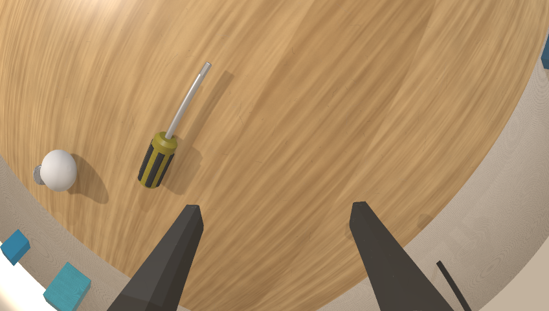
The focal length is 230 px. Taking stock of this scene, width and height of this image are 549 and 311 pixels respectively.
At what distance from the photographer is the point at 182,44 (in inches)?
6.02

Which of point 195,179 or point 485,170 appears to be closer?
point 195,179

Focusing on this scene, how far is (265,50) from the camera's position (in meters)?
0.156

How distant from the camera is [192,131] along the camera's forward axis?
180 millimetres

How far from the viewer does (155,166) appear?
168 mm

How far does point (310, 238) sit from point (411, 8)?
23.9 cm

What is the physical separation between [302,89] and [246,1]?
81 mm

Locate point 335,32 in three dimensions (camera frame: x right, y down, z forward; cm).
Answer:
(4.6, -9.3, 15.0)

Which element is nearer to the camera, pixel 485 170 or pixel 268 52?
pixel 268 52

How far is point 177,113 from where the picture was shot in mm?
160

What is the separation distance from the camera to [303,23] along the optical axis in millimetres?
148

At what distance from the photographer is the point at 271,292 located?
0.858 ft

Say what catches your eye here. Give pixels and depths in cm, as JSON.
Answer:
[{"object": "bulb", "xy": [56, 171], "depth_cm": 15.5}, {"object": "screwdriver", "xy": [166, 142], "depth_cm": 16.4}]

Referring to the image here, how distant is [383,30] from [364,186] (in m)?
0.139

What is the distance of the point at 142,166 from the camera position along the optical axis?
170 millimetres

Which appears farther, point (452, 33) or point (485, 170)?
point (485, 170)

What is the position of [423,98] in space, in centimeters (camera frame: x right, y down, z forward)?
(13.2, -5.0, 16.6)

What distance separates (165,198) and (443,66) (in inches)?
11.58
